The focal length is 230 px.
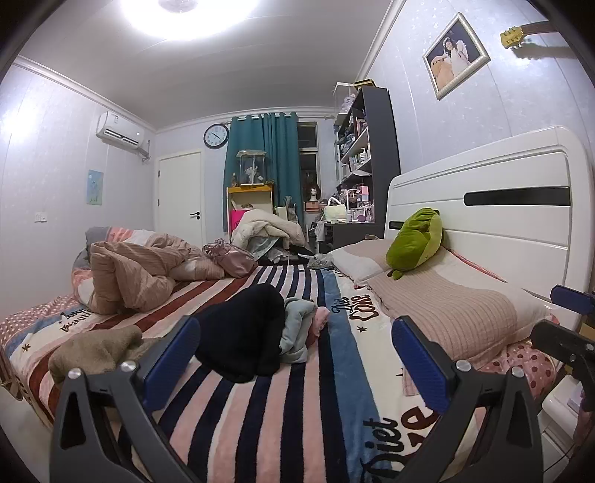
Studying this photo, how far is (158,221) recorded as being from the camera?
3.25m

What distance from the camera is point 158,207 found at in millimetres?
3225

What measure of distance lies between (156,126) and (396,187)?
3.79 m

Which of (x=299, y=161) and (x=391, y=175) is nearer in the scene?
(x=391, y=175)

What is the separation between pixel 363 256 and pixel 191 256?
98.9 cm

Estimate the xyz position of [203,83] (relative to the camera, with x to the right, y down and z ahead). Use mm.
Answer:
(-1161, -2102, 2116)

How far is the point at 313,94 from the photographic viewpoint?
268.4cm

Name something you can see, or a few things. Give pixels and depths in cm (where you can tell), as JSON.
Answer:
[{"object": "black garment", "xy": [241, 334], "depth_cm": 45.8}, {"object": "green plush toy", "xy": [412, 241], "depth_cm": 80.6}, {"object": "striped blanket", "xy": [297, 401], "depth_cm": 34.2}, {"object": "rumpled pink quilt", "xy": [137, 271], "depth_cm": 70.1}, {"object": "tan garment", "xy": [96, 353]}, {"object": "white headboard", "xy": [502, 230]}]

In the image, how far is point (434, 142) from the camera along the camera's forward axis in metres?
1.10

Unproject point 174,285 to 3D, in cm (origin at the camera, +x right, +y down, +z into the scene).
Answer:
(-61.6, 17.4, 103.6)

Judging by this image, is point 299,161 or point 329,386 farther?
point 299,161

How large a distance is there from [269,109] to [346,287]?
317.9 cm

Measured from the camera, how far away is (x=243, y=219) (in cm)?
217.9

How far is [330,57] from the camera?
1806 millimetres

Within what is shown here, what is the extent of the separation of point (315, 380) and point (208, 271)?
3.097ft

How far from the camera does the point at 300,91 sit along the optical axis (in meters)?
2.60

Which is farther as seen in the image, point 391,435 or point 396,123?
point 396,123

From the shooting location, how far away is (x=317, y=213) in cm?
330.5
